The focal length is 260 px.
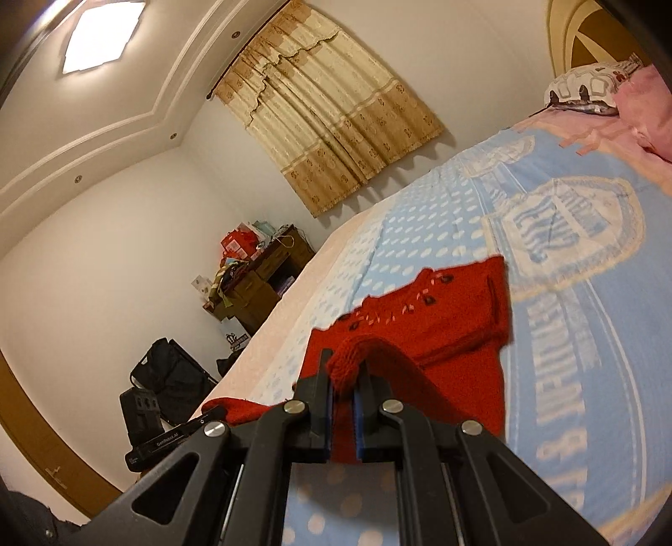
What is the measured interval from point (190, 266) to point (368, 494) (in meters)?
2.531

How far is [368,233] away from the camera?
0.979 meters

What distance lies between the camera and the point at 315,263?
122.9 cm

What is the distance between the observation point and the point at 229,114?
2.057 meters

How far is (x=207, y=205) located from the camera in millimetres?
2548

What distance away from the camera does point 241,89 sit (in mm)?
1794

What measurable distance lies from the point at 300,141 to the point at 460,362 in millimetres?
2296

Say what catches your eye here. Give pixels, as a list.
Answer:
- ceiling panel (103, 35)

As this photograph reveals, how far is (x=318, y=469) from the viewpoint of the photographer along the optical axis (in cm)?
27.0

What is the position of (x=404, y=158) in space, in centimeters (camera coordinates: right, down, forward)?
(52.9, -106.3, 187.4)

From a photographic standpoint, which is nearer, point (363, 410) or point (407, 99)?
point (363, 410)

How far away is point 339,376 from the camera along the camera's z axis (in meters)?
0.094

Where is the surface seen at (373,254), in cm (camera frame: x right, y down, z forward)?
(10.3, -10.5, 78.3)

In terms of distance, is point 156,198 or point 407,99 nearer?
point 407,99

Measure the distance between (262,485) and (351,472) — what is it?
0.254m

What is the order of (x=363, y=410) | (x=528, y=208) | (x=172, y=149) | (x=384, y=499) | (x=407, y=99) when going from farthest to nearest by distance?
(x=172, y=149) → (x=407, y=99) → (x=528, y=208) → (x=384, y=499) → (x=363, y=410)

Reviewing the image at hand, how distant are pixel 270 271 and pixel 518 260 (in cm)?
211.0

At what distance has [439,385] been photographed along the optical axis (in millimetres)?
261
